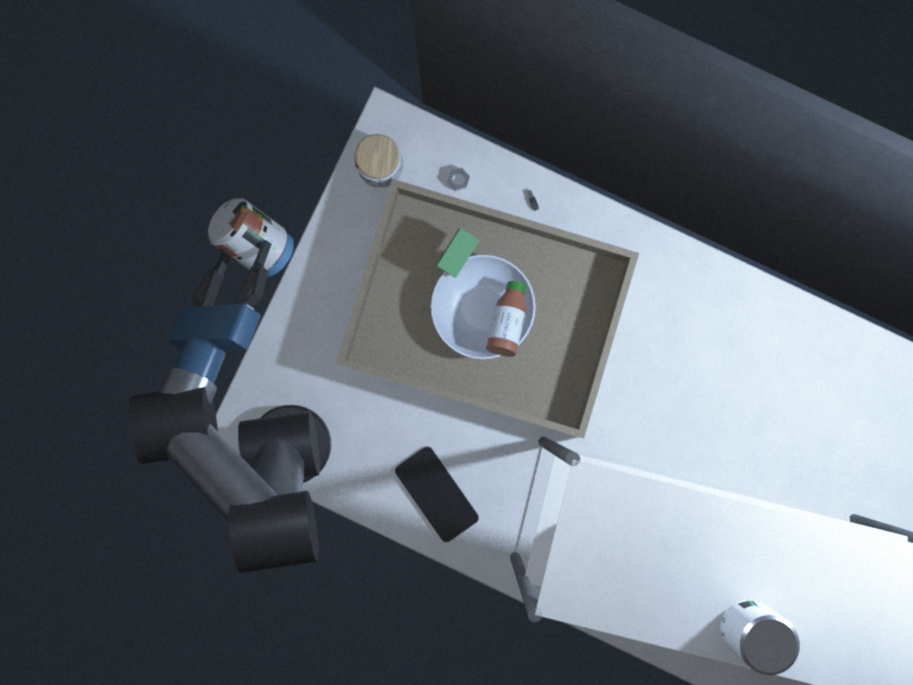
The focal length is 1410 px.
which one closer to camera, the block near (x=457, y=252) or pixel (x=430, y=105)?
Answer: the block near (x=457, y=252)
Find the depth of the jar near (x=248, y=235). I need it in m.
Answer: 2.04 m
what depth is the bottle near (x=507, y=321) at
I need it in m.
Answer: 2.17 m
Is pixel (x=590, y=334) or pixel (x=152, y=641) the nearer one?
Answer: pixel (x=590, y=334)
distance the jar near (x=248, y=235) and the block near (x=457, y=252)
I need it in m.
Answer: 0.33 m
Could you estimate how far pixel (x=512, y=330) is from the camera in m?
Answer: 2.17 m
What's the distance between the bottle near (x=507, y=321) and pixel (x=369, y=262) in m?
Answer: 0.23 m
